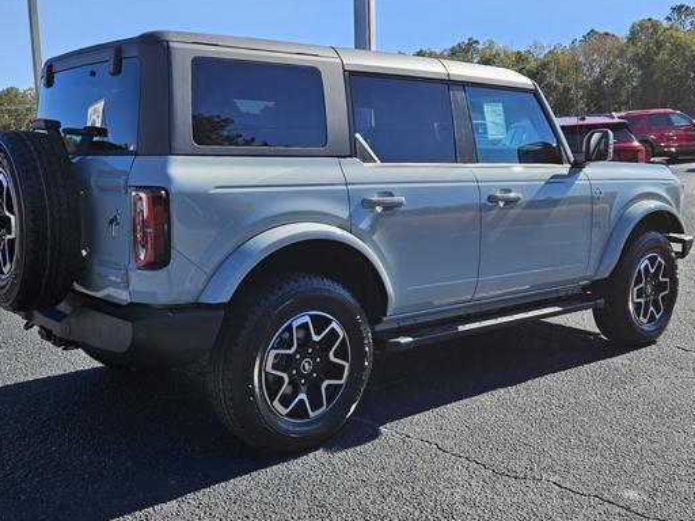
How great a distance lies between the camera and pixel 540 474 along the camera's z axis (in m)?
3.34

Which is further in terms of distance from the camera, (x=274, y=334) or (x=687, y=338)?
(x=687, y=338)

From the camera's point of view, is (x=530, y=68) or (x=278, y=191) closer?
(x=278, y=191)

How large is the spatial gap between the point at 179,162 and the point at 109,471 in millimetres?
1471

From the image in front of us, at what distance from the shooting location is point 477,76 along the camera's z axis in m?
4.59

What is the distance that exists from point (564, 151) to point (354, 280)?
196cm

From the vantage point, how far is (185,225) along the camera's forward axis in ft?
10.2

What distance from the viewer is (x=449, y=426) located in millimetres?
3892

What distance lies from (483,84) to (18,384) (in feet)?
11.6

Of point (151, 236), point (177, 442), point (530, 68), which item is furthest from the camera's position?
point (530, 68)

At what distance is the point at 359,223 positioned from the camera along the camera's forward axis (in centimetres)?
373

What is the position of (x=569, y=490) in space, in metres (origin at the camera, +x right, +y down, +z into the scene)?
(0.96, 0.99, 3.20)

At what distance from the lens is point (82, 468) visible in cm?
337

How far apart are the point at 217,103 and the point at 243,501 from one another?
1794mm

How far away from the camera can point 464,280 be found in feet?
14.1

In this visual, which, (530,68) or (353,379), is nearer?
(353,379)

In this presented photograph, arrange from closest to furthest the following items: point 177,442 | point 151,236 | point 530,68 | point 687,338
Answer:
point 151,236
point 177,442
point 687,338
point 530,68

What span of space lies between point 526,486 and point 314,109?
208 centimetres

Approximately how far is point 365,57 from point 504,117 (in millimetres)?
1183

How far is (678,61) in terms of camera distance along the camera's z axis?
199 feet

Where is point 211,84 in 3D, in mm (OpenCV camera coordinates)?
(-642, -827, 3362)

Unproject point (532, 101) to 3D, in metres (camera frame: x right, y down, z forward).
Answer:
(1.27, -1.10, 5.00)

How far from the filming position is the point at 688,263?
8.80 meters
